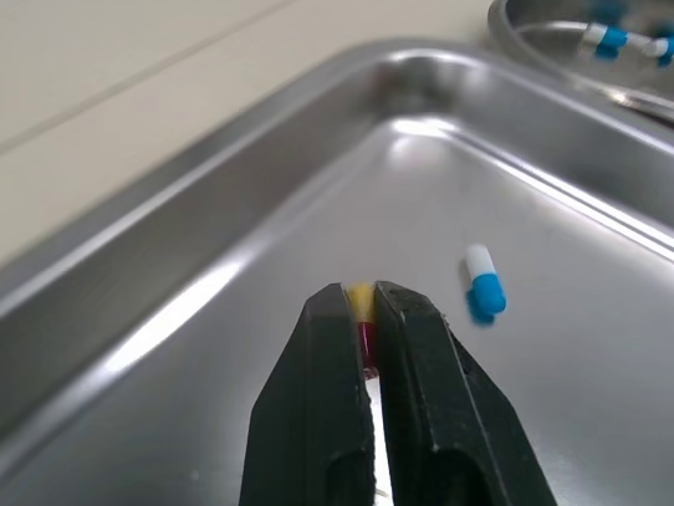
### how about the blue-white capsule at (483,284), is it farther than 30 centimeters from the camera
No.

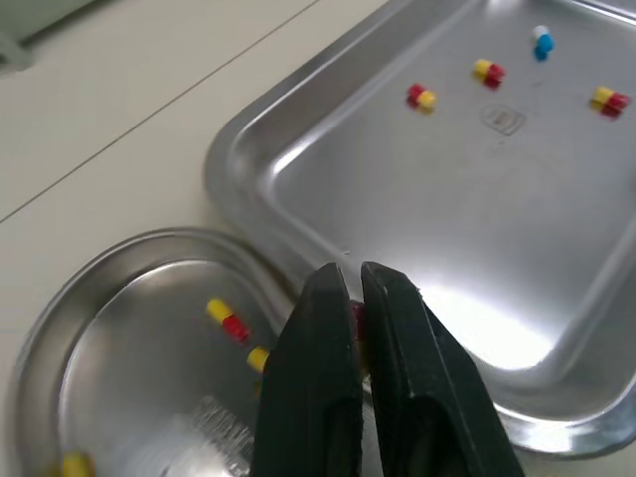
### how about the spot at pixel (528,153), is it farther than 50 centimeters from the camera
No.

